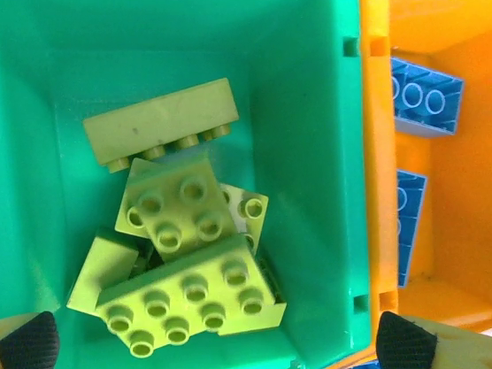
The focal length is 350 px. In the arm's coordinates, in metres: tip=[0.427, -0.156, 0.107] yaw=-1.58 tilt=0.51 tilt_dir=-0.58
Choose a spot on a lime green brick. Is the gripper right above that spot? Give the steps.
Lime green brick: pixel (111, 258)
Spot straight below the gripper: (186, 290)
Error right in the image ≈ -0.028 m
Error up in the image ≈ 0.011 m
Image right, in the arm's axes = (cos(yaw), sin(yaw)) = (cos(-1.58), sin(-1.58)) = (-0.009, -1.000)
Image up, in the arm's axes = (-sin(yaw), cos(yaw)) = (1.000, -0.009)
Move = error right · image right + error up · image up = -0.028 · (-0.009, -1.000) + 0.011 · (1.000, -0.009) = (0.011, 0.028) m
New position = tip + move = (0.427, -0.156) + (0.011, 0.028) = (0.438, -0.128) m
Length of the move = √(0.011² + 0.028²) = 0.030 m
Lined up (within 0.02 m)? 0.030 ≥ 0.02, so no
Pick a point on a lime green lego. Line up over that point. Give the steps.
Lime green lego: pixel (126, 131)
Spot straight below the gripper: (186, 290)
Error right in the image ≈ -0.021 m
Error up in the image ≈ 0.062 m
Image right, in the arm's axes = (cos(yaw), sin(yaw)) = (cos(-1.58), sin(-1.58)) = (-0.009, -1.000)
Image up, in the arm's axes = (-sin(yaw), cos(yaw)) = (1.000, -0.009)
Move = error right · image right + error up · image up = -0.021 · (-0.009, -1.000) + 0.062 · (1.000, -0.009) = (0.062, 0.020) m
New position = tip + move = (0.427, -0.156) + (0.062, 0.020) = (0.489, -0.136) m
Length of the move = √(0.062² + 0.020²) = 0.065 m
Lined up to begin with (within 0.02 m)? 0.065 ≥ 0.02, so no
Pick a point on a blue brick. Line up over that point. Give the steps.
Blue brick: pixel (427, 95)
Spot straight below the gripper: (186, 290)
Error right in the image ≈ 0.139 m
Error up in the image ≈ 0.091 m
Image right, in the arm's axes = (cos(yaw), sin(yaw)) = (cos(-1.58), sin(-1.58)) = (-0.009, -1.000)
Image up, in the arm's axes = (-sin(yaw), cos(yaw)) = (1.000, -0.009)
Move = error right · image right + error up · image up = 0.139 · (-0.009, -1.000) + 0.091 · (1.000, -0.009) = (0.090, -0.140) m
New position = tip + move = (0.427, -0.156) + (0.090, -0.140) = (0.517, -0.296) m
Length of the move = √(0.090² + (-0.140)²) = 0.166 m
Lined up to begin with (within 0.02 m)? 0.166 ≥ 0.02, so no
